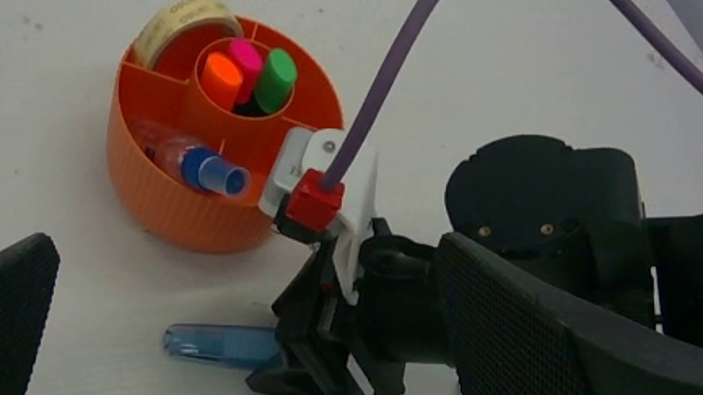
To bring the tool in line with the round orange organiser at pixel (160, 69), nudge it left.
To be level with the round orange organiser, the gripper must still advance 23.2 cm.
